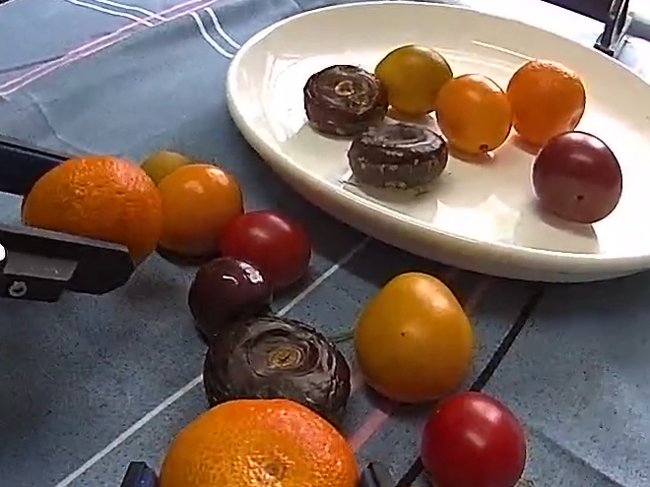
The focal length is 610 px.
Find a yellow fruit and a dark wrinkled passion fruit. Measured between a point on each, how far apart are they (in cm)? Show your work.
Yellow fruit: at (412, 333), depth: about 17.4 cm
Dark wrinkled passion fruit: at (264, 354), depth: about 17.7 cm
Difference across the image: about 4.4 cm
Depth difference = 17.7 - 17.4 = 0.3 cm
Straight-line distance = sqrt(difference across the image^2 + depth difference^2) = sqrt(4.4^2 + 0.3^2) = 4.4 cm
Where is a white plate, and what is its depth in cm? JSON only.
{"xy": [499, 221], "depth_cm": 24.2}
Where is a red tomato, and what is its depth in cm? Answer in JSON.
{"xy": [472, 439], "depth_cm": 15.2}
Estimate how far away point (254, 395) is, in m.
0.167
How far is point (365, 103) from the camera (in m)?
0.271
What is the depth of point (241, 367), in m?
0.174
